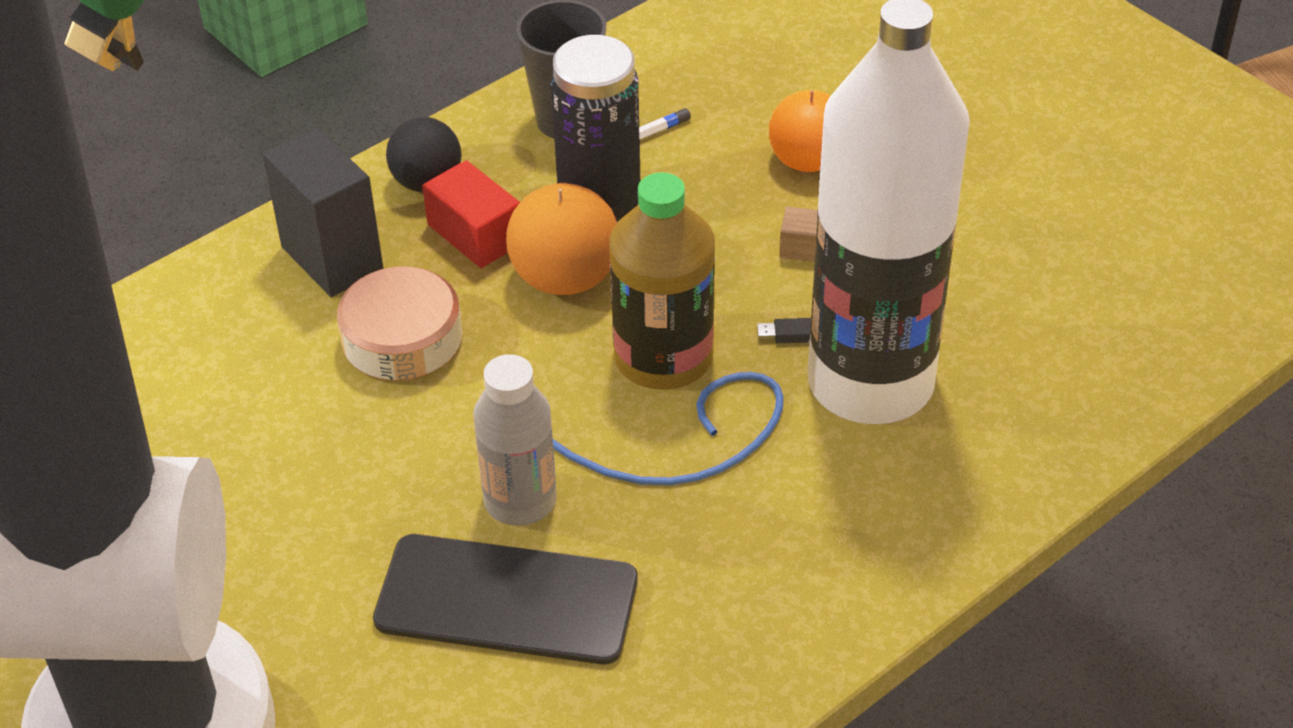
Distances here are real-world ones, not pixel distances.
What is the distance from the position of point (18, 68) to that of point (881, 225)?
562mm

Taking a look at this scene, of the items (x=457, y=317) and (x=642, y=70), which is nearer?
(x=457, y=317)

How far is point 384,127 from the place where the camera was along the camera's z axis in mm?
2727

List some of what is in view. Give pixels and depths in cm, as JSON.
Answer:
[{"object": "block", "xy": [798, 234], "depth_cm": 146.0}, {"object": "phone", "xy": [507, 599], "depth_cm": 126.4}]

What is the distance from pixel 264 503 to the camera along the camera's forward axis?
1330mm

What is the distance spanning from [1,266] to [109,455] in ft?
0.430

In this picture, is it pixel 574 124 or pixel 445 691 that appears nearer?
pixel 445 691

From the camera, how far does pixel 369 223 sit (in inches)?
56.64

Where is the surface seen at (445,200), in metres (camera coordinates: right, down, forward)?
(-0.146, -0.119, 1.468)

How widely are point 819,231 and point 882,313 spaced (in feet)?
0.217

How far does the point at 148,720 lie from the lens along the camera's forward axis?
112.5cm

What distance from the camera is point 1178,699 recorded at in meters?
2.088

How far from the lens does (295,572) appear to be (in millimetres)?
1291

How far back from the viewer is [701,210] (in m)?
1.517

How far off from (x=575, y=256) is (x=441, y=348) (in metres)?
0.114

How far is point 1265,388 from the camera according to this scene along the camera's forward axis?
1405mm

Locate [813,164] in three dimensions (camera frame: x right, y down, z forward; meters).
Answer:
(0.125, -0.149, 1.518)

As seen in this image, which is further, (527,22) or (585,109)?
(527,22)
